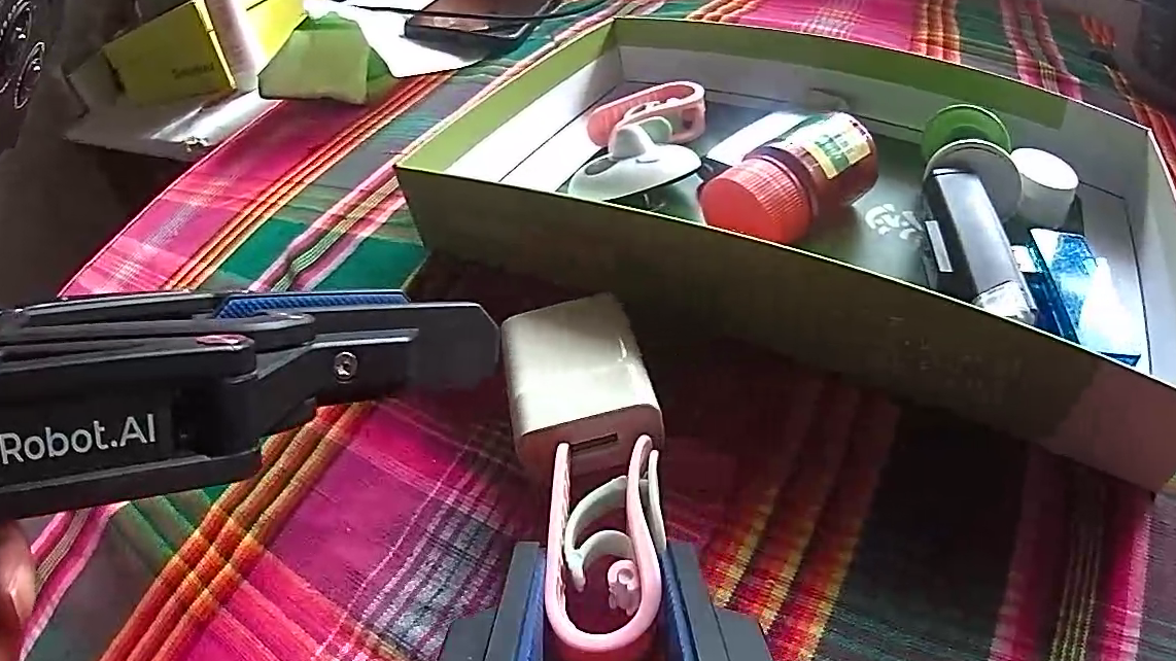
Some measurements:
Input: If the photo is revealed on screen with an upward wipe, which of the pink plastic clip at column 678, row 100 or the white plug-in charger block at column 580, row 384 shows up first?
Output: The white plug-in charger block
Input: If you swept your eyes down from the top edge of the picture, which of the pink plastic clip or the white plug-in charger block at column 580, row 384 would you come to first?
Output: The pink plastic clip
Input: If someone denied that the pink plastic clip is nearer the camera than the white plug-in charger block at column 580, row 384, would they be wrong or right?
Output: Right
